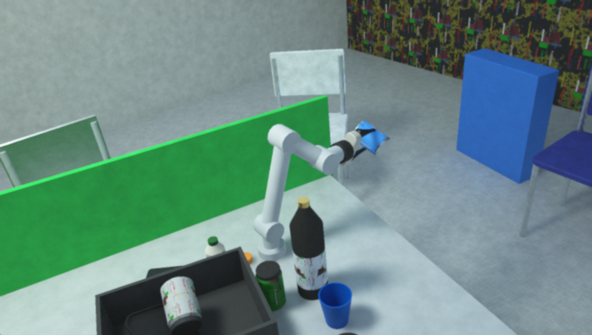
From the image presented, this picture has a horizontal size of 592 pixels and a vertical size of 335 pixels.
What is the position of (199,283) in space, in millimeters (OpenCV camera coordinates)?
(-274, 328, 1318)

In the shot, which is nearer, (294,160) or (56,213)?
(56,213)

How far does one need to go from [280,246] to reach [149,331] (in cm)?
46.1

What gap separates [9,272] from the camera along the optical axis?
4.601 feet

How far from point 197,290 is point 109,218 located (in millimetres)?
393

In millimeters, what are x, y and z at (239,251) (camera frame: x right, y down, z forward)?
(-160, 237, 1310)

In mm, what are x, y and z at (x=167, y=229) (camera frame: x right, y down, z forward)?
(-441, 211, 1591)

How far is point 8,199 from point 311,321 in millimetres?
912

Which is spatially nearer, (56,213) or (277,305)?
(277,305)

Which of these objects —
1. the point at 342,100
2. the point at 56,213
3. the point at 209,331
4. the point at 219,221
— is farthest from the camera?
the point at 342,100

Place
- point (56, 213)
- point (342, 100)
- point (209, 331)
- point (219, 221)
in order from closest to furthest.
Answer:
point (209, 331) → point (56, 213) → point (219, 221) → point (342, 100)

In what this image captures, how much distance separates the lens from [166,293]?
1.171 metres

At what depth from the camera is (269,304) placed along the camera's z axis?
1.248 meters

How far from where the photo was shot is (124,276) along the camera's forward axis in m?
1.443

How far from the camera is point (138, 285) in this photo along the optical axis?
1242 mm

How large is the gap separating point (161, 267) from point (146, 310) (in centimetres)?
27.2

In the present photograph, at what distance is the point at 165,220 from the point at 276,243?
1.349 feet

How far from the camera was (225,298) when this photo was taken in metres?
1.321

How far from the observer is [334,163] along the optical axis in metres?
1.342

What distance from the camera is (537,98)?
2.501 m

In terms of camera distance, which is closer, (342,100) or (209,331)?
(209,331)

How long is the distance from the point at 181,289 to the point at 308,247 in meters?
0.338

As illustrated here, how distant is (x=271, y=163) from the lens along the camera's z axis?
1.339 meters
